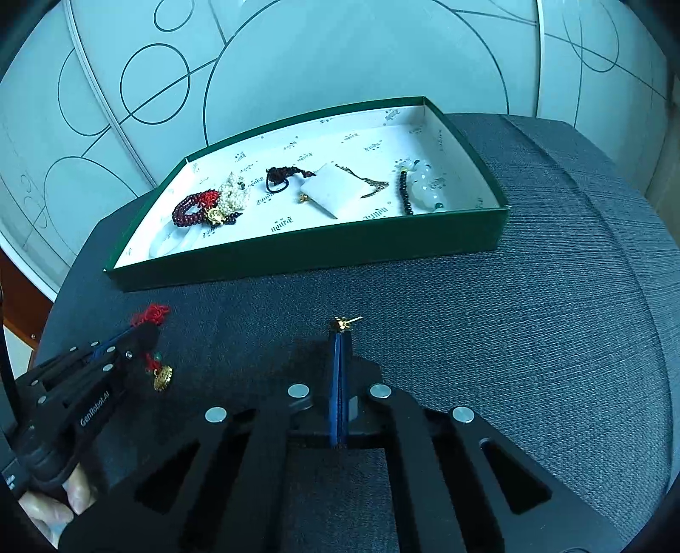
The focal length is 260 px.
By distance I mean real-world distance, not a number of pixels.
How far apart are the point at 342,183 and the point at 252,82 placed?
258 millimetres

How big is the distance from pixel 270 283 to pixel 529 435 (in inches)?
6.86

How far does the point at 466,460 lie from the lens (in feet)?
0.15

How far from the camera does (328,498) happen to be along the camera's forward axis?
0.09 m

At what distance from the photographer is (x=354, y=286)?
0.15m

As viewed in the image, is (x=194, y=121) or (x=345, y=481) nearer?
(x=345, y=481)

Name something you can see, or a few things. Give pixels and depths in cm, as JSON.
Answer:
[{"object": "small gold earring", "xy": [345, 323], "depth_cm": 13.8}]

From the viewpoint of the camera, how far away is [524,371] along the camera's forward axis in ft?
0.33

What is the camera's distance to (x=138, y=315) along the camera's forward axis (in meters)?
0.18

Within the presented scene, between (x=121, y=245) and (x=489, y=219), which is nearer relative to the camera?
(x=489, y=219)

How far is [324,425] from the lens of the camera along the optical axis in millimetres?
67

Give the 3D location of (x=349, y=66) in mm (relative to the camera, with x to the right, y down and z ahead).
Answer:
(12, -283, 272)

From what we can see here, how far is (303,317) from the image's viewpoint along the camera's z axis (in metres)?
0.15

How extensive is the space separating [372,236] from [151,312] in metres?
0.18

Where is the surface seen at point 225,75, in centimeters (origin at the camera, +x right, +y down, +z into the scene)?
(-16.5, -28.9, 26.7)

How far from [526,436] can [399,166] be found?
0.22 meters

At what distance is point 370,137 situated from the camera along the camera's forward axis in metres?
0.26

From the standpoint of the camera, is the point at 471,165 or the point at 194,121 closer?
the point at 471,165
